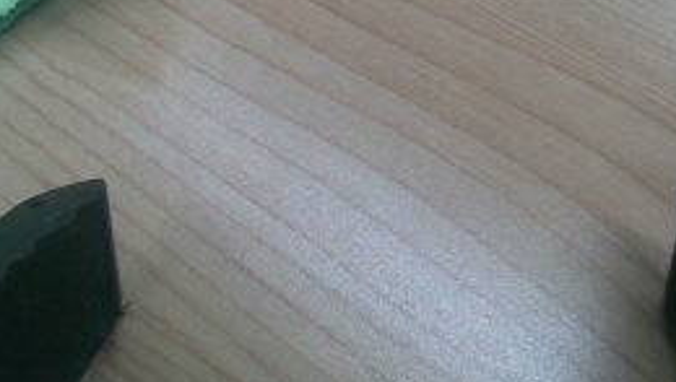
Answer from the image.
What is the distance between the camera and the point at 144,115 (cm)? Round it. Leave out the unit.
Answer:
11
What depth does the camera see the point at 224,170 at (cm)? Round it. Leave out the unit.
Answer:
11
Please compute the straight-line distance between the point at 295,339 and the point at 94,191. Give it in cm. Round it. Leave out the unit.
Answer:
4
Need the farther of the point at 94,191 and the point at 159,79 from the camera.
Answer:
point at 159,79
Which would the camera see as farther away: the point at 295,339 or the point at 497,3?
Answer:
point at 497,3
